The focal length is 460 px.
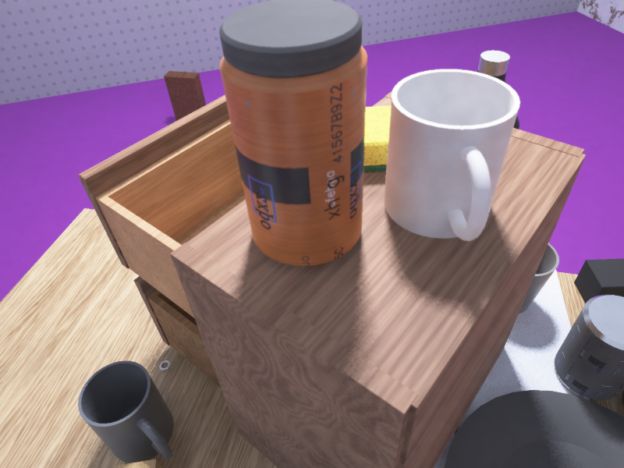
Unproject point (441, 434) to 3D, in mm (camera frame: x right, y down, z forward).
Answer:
(112, 174, 402)

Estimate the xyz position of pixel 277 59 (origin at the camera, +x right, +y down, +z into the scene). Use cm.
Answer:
(-1.6, -8.0, 21.4)

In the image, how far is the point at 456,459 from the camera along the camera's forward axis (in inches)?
19.21

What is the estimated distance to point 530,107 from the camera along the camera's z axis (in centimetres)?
249.1

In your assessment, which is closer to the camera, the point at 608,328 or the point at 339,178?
the point at 339,178

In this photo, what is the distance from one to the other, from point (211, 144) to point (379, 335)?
1.102 ft

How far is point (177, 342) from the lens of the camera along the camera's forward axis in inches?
22.44

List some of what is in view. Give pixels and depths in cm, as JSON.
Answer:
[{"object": "jar", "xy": [298, 124], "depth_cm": 23.3}, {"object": "can", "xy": [594, 350], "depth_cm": 49.1}, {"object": "mug", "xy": [444, 151], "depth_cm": 27.8}]

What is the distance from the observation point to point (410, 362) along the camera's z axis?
258 mm

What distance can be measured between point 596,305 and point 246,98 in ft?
1.51

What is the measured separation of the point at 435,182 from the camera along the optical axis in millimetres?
295

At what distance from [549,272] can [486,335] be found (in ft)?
0.85

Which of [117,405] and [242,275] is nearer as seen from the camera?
[242,275]

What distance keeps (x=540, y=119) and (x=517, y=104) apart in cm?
241.8

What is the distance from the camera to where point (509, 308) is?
42.1cm

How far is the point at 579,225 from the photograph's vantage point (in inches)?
71.84

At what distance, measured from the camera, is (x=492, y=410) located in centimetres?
52.4

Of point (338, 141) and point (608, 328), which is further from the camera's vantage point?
point (608, 328)
